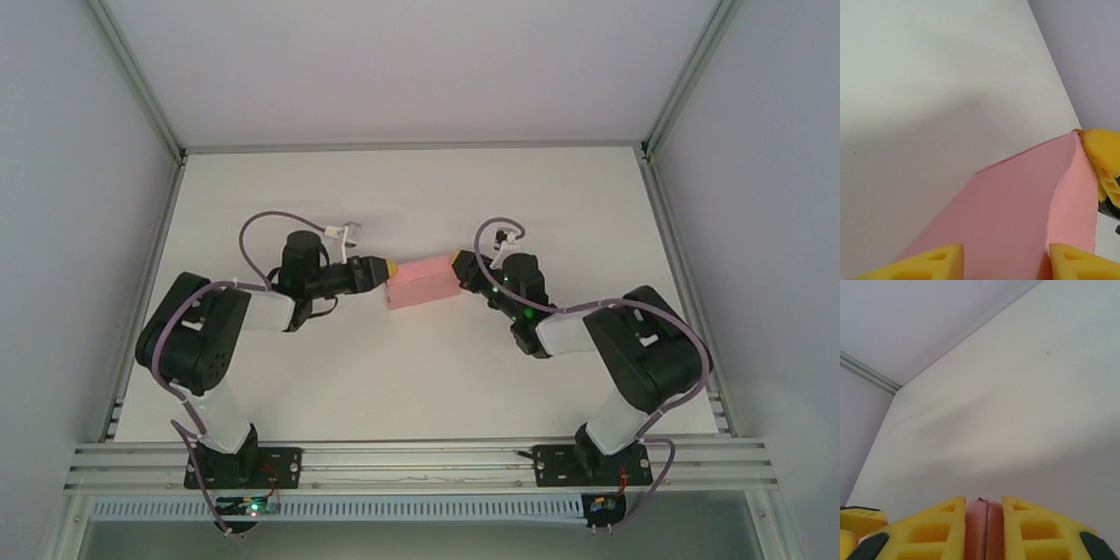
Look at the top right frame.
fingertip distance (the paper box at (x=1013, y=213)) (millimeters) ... 37
